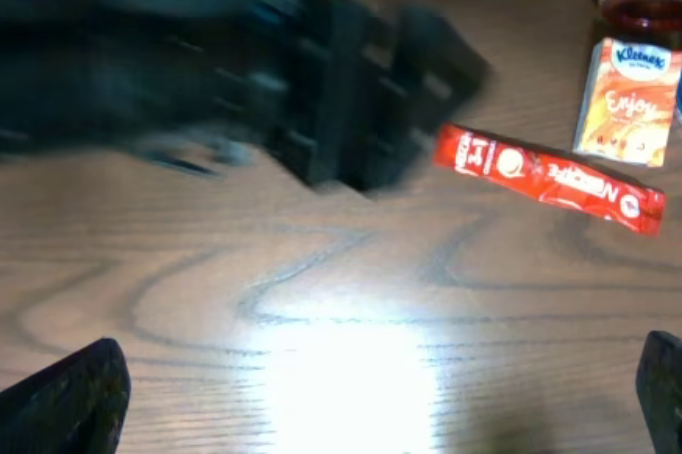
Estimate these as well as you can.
How far must I translate sideways so my jaws align with the packet located at (629,102)? (Unit: millimeters) Right: 157 mm.
What's the along-axis gap between the gripper tips and the packet located at (629,102)? (Unit: millimeters) Roughly 236 mm.
